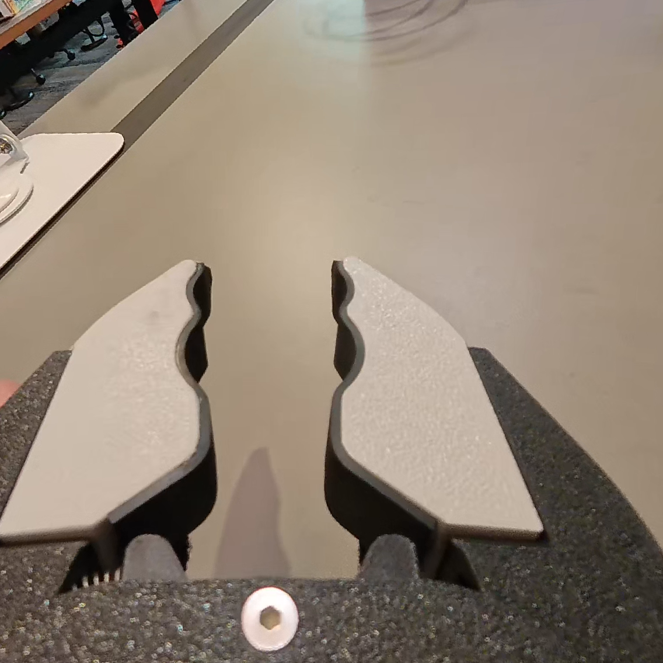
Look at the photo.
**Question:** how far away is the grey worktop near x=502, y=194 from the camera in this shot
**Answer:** 25.2cm

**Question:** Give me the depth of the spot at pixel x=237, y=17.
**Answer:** 52.3cm

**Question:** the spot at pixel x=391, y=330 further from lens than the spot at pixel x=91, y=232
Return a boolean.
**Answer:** false

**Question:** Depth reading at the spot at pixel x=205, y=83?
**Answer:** 42.5cm

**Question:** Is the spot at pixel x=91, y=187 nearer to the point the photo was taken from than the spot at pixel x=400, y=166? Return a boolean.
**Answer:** false

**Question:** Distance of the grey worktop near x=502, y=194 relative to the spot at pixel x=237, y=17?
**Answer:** 45.3cm

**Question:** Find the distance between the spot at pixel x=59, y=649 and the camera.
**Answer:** 4.7cm

